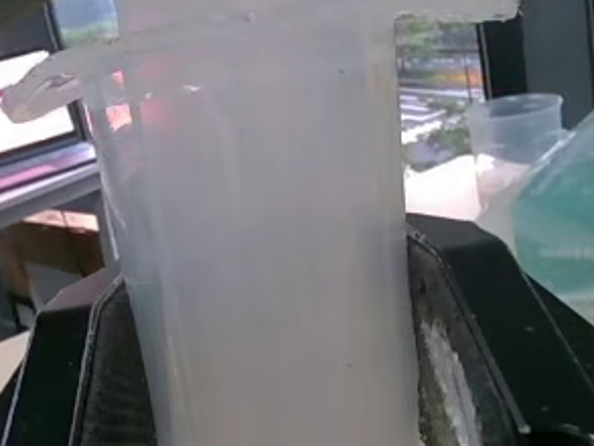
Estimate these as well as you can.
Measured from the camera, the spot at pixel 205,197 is 0.080 m away.
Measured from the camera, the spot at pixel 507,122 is 0.582 m away.
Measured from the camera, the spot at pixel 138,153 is 0.081 m away.
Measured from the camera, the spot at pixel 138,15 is 0.086 m away.
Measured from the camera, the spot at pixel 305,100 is 0.079 m away.
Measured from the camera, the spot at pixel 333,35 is 0.078 m away.
